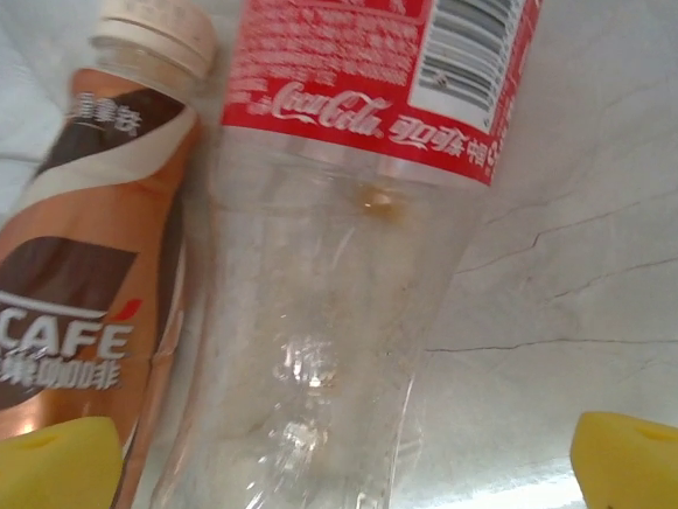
what depth is the point at (46, 291) at
I need it in centimetres.
about 11.3 centimeters
Estimate depth: the Coke bottle located at (354, 276). I need it in centimetres.
about 14.3 centimeters
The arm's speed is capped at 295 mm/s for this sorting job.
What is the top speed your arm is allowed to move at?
My arm is limited to 295 mm/s.
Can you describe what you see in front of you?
I see two plastic drink bottles lying side by side on a pale, marble-like surface with dark veins, with yellow gripper fingertips at the lower corners.
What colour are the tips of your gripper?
They are yellow.
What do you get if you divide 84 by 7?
84 divided by 7 is 12.
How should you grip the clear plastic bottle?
I should grip it gently around its body, since the thin plastic could crumple if squeezed hard.
